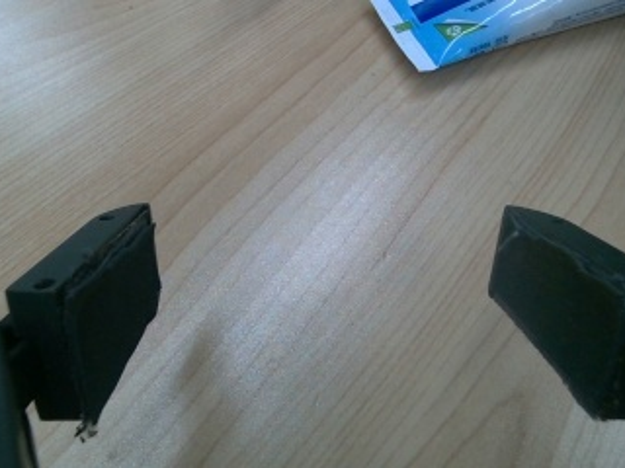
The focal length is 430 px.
I'm trying to figure out if the spot at pixel column 307, row 283 or the spot at pixel column 463, row 61 is closer to the camera. Which?
=> the spot at pixel column 307, row 283
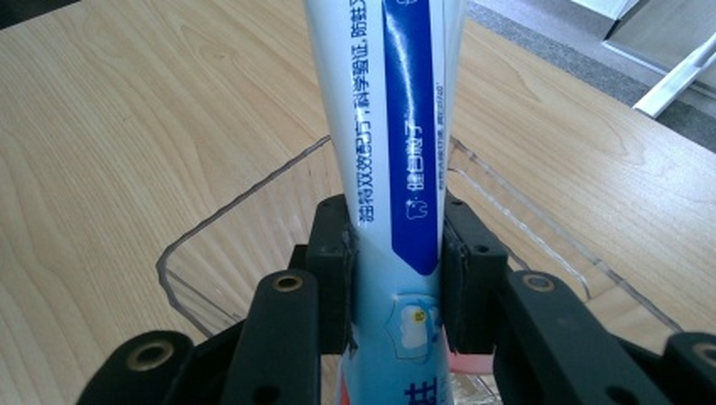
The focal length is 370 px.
I'm trying to figure out if the spot at pixel column 588, row 22 or the spot at pixel column 274, row 36 is closer to the camera. Which?
=> the spot at pixel column 274, row 36
